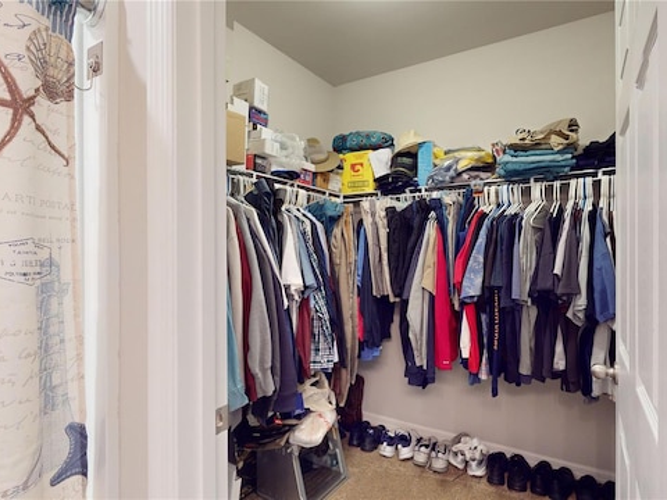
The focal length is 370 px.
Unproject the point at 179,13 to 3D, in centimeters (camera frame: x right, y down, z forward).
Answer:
(-26, -40, 66)

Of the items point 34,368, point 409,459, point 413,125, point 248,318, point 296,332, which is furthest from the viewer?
point 413,125

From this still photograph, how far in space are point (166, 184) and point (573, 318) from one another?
1741 mm

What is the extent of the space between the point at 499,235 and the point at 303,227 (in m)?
1.02

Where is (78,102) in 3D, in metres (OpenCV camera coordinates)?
(-0.45, -0.26, 0.71)

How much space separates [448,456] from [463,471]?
0.38 ft

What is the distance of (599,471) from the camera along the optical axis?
184 centimetres

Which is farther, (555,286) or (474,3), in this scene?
(474,3)

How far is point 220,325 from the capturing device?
0.75 meters

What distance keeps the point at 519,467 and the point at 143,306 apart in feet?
7.01

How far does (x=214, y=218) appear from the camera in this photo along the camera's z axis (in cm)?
73

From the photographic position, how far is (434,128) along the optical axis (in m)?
2.58

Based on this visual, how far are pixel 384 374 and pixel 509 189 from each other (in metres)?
1.51

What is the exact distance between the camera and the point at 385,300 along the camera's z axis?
2.32 m

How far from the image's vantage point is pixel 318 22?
2237 millimetres

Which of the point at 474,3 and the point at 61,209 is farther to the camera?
the point at 474,3

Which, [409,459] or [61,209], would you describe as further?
[409,459]

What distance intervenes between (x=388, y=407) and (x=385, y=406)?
0.02 m

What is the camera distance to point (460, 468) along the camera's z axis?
206 cm

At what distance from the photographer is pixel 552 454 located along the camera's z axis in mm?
1984

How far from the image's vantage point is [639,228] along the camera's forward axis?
2.10 feet

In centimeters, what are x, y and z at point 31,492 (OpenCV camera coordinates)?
(-46, 37, 62)

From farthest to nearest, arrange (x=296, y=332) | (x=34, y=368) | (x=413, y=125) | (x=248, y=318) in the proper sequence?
(x=413, y=125) → (x=296, y=332) → (x=248, y=318) → (x=34, y=368)
